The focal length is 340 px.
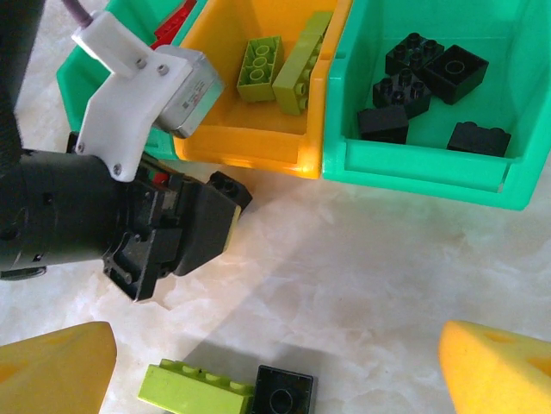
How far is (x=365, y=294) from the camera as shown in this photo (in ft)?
0.72

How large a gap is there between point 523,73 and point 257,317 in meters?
0.23

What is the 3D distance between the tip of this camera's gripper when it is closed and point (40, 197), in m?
0.12

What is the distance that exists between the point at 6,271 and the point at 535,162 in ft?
0.86

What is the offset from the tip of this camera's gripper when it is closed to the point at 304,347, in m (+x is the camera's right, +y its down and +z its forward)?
(0.018, 0.051, 0.121)

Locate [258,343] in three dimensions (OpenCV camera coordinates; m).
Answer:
(-0.011, 0.087, 0.222)

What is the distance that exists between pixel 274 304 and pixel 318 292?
0.03m

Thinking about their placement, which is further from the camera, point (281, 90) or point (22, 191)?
point (281, 90)

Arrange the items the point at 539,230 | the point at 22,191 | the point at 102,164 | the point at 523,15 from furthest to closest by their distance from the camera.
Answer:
1. the point at 523,15
2. the point at 539,230
3. the point at 102,164
4. the point at 22,191

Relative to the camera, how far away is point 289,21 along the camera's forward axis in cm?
32.1

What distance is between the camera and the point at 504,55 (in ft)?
0.86

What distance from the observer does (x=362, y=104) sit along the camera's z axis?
0.848ft

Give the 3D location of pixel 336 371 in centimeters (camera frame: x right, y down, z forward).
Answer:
(3.6, 9.7, 20.3)

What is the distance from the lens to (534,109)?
0.18 metres

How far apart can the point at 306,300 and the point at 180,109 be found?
14.2cm

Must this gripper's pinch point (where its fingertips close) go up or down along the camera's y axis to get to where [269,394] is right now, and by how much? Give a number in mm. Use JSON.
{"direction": "down", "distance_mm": 67}

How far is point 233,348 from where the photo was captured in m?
0.23

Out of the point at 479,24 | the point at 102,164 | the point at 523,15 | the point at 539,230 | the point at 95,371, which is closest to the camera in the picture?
the point at 95,371

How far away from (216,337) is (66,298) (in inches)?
5.60

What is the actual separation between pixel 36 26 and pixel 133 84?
7.4 centimetres

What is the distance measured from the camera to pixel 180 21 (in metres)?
0.34

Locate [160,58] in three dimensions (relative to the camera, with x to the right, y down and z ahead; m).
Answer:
(-0.059, -0.078, 0.173)

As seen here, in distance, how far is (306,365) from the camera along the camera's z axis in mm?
209

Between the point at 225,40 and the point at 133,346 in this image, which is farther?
the point at 225,40

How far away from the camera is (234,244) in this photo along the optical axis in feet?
0.85

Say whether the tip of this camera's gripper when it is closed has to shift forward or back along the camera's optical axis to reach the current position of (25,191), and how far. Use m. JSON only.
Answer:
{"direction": "forward", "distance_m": 0.041}

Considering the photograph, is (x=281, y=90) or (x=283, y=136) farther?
(x=281, y=90)
